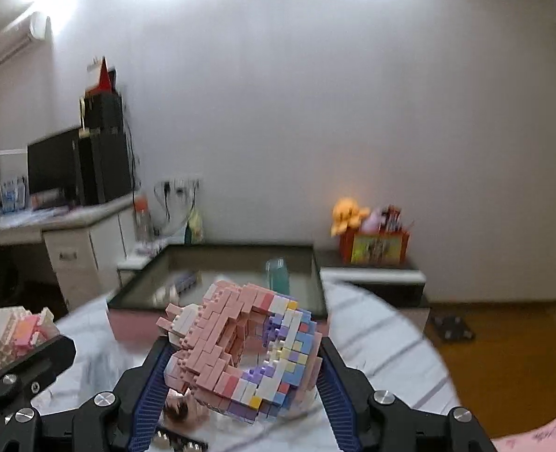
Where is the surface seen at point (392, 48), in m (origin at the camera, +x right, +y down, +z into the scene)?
(0.627, -0.955, 1.231)

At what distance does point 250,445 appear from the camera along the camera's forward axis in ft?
0.613

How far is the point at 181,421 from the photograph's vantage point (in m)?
0.200

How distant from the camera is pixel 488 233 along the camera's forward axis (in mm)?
1447

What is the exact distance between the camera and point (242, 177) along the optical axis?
1446 millimetres

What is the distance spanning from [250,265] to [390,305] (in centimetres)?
93.1

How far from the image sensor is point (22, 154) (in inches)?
56.37

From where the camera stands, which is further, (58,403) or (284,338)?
(58,403)

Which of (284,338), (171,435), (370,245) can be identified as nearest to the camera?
(284,338)

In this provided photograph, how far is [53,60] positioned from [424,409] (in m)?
2.341

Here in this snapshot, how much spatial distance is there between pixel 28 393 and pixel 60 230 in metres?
1.256

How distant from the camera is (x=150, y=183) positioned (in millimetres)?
1465

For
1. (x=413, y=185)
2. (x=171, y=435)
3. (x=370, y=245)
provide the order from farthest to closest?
(x=413, y=185) > (x=370, y=245) > (x=171, y=435)

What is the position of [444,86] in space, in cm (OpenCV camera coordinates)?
(92.5, -79.7, 125.9)

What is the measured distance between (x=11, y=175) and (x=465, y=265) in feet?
10.600

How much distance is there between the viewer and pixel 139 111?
1.363 metres

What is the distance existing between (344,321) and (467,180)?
1483mm

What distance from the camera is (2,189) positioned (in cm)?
145.6

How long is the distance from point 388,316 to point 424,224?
1277 mm

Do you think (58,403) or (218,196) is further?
(218,196)

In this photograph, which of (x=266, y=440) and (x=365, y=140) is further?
(x=365, y=140)

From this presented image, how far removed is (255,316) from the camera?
10.4cm

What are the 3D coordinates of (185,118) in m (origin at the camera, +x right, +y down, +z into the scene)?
(-0.459, -0.575, 1.371)
